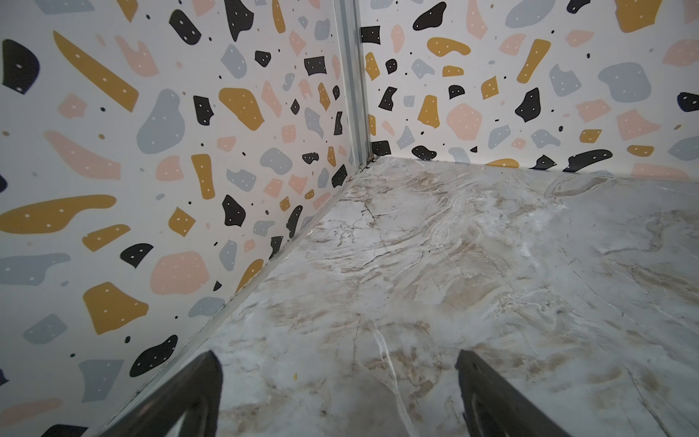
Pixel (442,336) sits 21.2 centimeters from the camera.
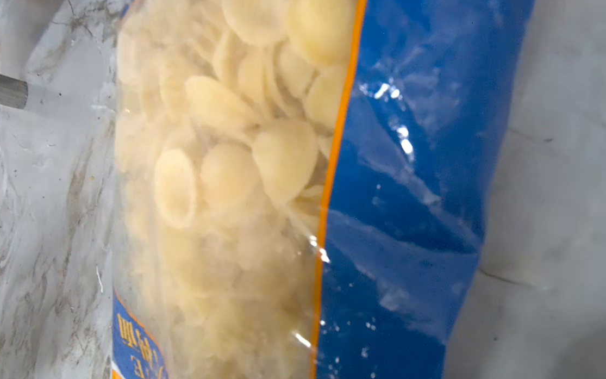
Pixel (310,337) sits 8.5 centimeters from the camera.
